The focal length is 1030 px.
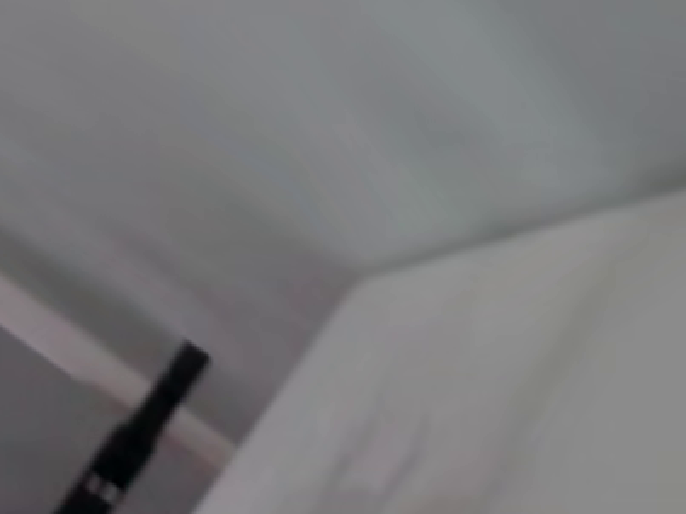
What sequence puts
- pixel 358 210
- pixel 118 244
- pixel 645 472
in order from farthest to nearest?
pixel 118 244 > pixel 358 210 > pixel 645 472

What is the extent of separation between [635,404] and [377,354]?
1.048 feet

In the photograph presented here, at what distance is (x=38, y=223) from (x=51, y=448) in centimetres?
56.3

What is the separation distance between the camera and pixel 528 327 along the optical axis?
0.612m

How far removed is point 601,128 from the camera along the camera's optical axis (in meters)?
0.626

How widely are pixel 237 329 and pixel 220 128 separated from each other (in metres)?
0.456

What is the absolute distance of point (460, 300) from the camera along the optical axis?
72.1 centimetres

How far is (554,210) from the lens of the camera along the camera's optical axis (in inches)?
28.32

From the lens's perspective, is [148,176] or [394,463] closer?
[394,463]

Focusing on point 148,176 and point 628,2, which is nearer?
point 628,2

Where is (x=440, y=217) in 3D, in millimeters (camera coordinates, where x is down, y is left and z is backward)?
(-32, -78, -822)

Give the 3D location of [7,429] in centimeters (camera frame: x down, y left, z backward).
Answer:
(28.8, 55.9, -179.9)

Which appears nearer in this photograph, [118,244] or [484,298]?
[484,298]

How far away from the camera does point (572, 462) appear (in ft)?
1.595

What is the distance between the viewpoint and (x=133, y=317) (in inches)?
60.13

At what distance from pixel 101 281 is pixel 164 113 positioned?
57.2cm

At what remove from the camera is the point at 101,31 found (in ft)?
2.889

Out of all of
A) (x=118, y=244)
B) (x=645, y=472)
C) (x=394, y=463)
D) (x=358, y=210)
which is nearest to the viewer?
(x=645, y=472)

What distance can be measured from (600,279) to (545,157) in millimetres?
127

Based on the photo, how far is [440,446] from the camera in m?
0.600

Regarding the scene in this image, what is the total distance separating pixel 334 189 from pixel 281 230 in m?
0.139

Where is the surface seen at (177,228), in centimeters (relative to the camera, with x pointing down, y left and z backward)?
(-3.1, 18.2, -115.2)

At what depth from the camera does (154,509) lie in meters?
1.883
